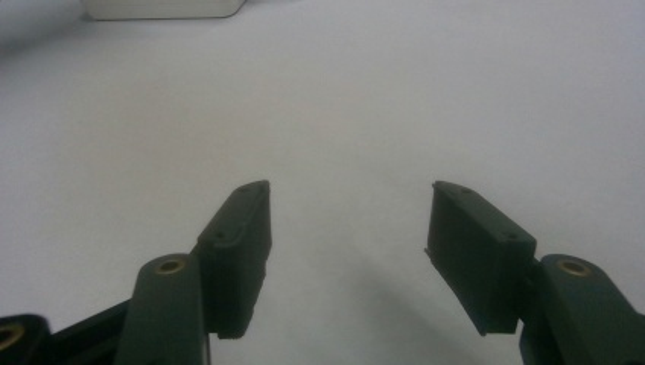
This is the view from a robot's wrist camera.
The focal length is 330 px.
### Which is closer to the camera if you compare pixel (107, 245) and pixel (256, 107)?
pixel (107, 245)

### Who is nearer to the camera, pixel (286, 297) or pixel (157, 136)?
pixel (286, 297)

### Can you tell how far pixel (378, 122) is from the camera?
roughly 19.9 centimeters

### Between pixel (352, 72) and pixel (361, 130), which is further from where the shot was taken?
pixel (352, 72)

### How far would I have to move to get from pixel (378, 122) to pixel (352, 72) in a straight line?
roughly 5.4 centimeters

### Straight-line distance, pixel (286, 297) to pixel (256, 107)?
roughly 13.0 centimeters

